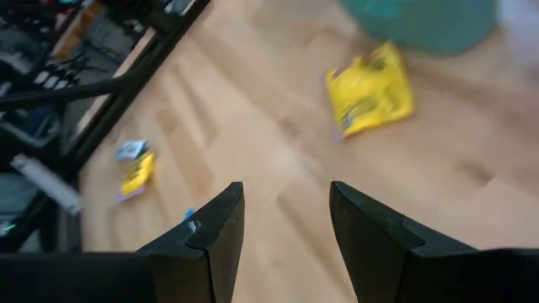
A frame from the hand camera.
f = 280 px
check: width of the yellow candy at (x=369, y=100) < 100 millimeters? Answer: Yep.
